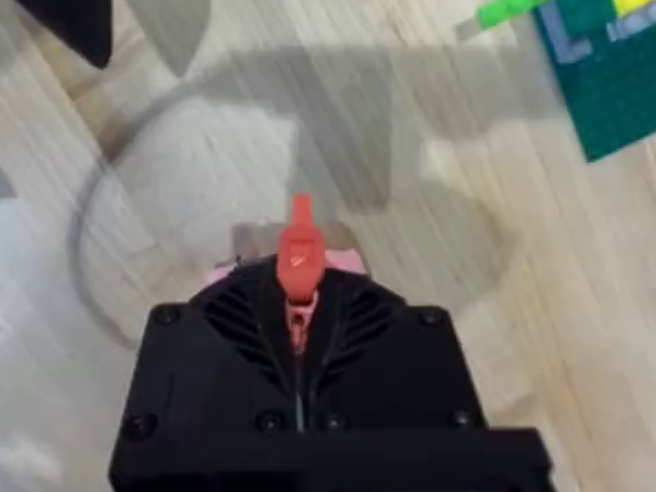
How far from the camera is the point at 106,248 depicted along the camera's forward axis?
252 mm

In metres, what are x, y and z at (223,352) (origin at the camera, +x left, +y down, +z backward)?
(0.030, 0.030, -0.147)

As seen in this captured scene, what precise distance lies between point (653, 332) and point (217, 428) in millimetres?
249

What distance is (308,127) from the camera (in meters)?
0.241

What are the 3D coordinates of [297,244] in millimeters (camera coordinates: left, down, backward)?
(11, -1, -189)

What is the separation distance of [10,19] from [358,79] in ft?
0.510

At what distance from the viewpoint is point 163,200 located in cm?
24.7

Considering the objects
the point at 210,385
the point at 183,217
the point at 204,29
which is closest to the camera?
the point at 210,385

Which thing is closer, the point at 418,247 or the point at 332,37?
the point at 332,37

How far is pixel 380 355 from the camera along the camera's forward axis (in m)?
0.150

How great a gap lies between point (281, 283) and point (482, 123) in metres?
0.128

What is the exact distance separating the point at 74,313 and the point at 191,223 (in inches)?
3.09

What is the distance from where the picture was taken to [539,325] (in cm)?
27.6

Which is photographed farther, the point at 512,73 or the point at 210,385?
the point at 512,73

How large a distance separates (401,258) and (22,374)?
0.683 feet

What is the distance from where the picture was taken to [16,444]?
281 millimetres

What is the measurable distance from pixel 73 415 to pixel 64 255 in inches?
3.61

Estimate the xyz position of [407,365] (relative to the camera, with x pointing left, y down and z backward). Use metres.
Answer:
(-0.022, 0.033, -0.147)

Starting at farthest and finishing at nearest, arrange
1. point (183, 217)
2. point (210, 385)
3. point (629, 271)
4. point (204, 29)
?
point (629, 271) > point (183, 217) > point (204, 29) > point (210, 385)

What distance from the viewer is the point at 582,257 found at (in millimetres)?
267

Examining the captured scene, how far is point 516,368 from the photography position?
0.282 meters

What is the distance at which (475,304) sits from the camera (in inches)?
10.66
